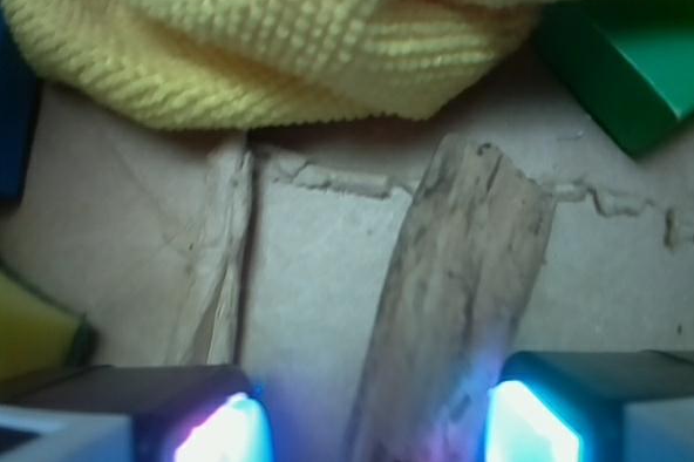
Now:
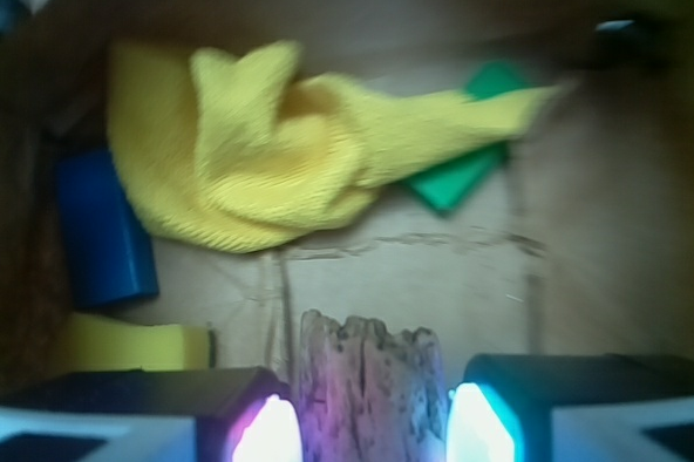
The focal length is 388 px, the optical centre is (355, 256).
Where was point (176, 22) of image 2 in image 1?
out of view
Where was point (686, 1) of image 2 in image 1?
out of view
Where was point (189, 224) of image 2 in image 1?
[51, 30]
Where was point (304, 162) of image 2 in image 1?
out of view
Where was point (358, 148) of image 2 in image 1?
out of view
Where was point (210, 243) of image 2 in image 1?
[88, 84]
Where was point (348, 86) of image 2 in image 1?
out of view
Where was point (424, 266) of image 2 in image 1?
[581, 260]
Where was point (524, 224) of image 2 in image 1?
out of view
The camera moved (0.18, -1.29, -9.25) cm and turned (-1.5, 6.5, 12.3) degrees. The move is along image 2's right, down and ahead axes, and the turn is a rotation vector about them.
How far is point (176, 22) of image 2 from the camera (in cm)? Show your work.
Same point in image 1: out of view, so can't triangulate
Depth ≈ 12.8 cm
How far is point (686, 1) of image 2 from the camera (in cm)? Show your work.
Same point in image 1: out of view, so can't triangulate
Depth ≈ 9.0 cm
